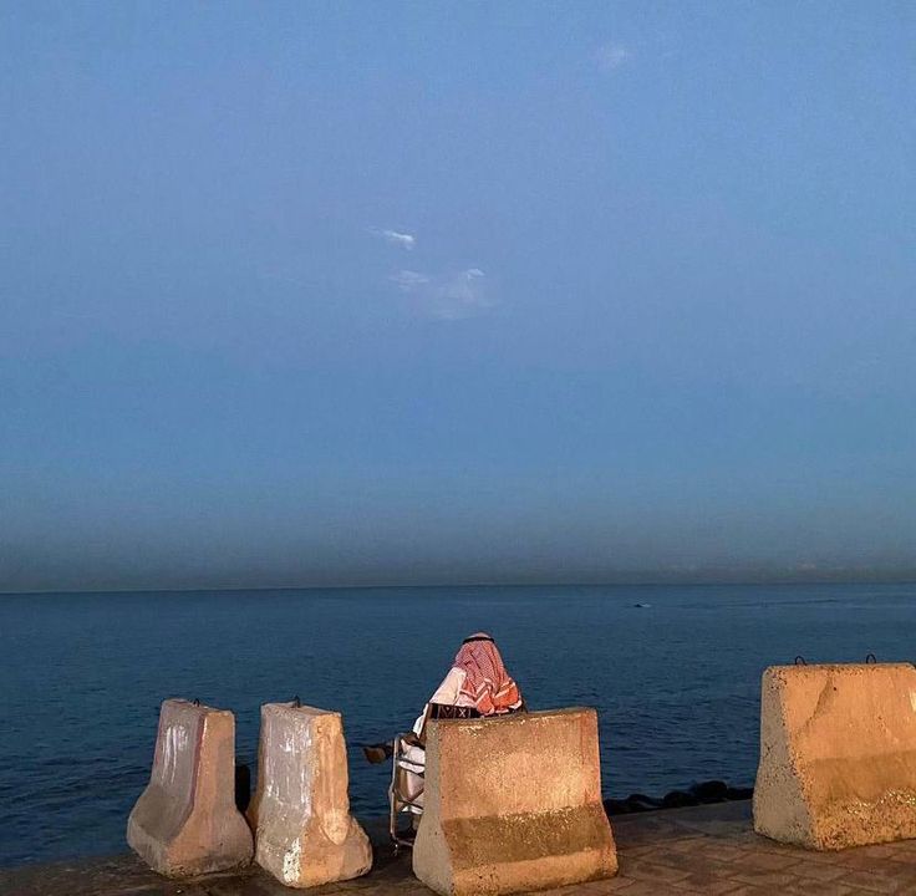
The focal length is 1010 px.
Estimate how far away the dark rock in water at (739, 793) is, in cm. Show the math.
Edges: (726, 793), (753, 793)
True size ~ 33.7 cm
Apparent size = 753 - 726 = 27 px
Depth = focal length * true size / apparent size = 1010 * 33.7 / 27 = 1260.6 cm
